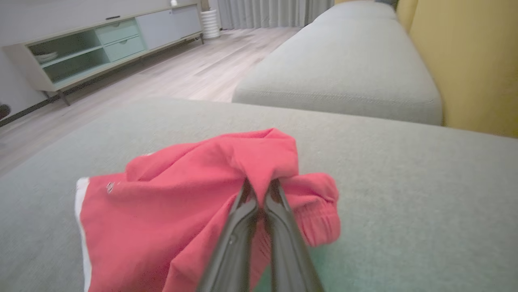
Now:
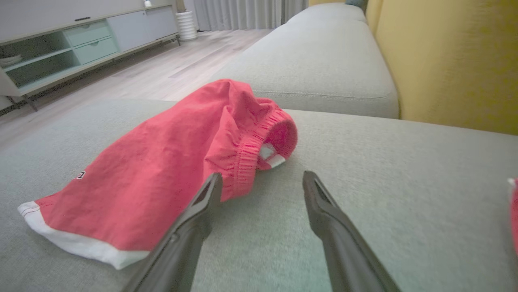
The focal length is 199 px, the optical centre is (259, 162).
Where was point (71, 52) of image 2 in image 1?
[102, 49]
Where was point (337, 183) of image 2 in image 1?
[402, 197]
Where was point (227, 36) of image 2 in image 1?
[250, 35]
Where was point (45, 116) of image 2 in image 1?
[77, 110]
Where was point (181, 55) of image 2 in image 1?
[204, 53]
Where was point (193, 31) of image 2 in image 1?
[216, 29]
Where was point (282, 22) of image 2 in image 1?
[306, 20]
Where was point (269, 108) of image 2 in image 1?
moved
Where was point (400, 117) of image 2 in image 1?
[444, 123]
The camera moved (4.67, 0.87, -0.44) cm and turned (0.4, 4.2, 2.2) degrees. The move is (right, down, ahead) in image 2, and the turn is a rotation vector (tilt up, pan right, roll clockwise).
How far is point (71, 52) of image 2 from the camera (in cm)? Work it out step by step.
In image 1: (102, 49)
Lens distortion: too large to triangulate
Estimated depth ≈ 167.1 cm
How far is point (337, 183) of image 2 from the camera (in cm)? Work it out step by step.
In image 1: (402, 197)
Lens distortion: small
Without the rotation = (402, 197) rotated by (-0.4, -4.2, -2.2) degrees = (382, 192)
Shift in x = 382 - 337 = 45 px
Pixels from centre = 382 - 259 = 123 px
Depth = (focal length × move right - pixels from centre × move ahead) / shift = (199 × 4.67 - 123 × (-0.44)) / 45 = (929.33 - (-54.12)) / 45 = 983.45 / 45 = 21.9 cm
